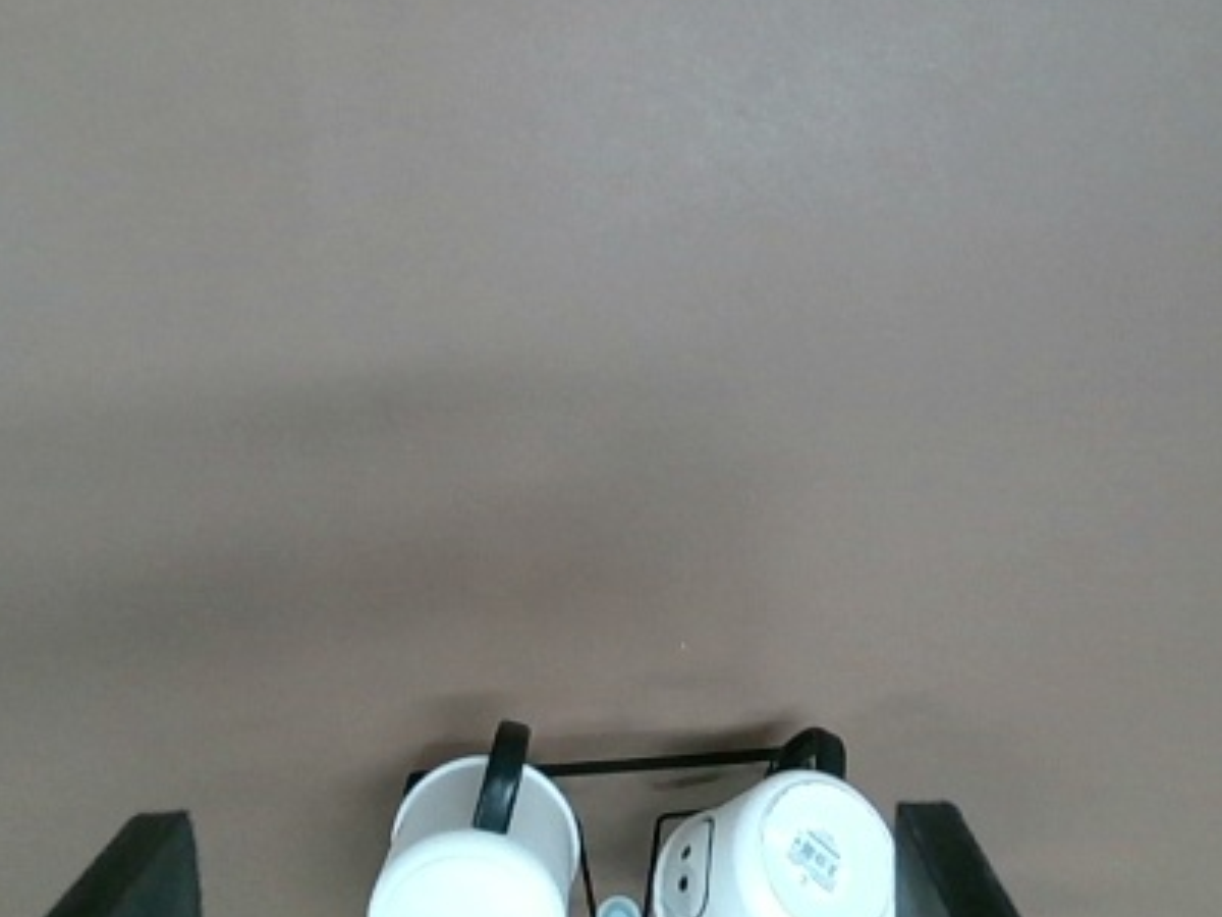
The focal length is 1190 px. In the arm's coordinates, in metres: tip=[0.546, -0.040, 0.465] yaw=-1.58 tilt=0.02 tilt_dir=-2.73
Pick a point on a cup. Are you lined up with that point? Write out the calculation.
Cup: at (468, 903)
Going straight down, the gripper lands at: (590, 388)
Offset right in the picture: about -0.056 m
Offset up in the picture: about -0.211 m
Picture right, in the arm's axes = (cos(yaw), sin(yaw)) = (cos(-1.58), sin(-1.58)) = (-0.009, -1.000)
Picture up, in the arm's axes = (-sin(yaw), cos(yaw)) = (1.000, -0.009)
Move = offset right * picture right + offset up * picture up = -0.056 * (-0.009, -1.000) + (-0.211) * (1.000, -0.009) = (-0.210, 0.058) m
New position = tip + move = (0.546, -0.040) + (-0.210, 0.058) = (0.336, 0.018) m
Distance to move = sqrt((-0.210)^2 + 0.058^2) = 0.218 m
Lined up (within 0.02 m)? 0.218 >= 0.02, so no
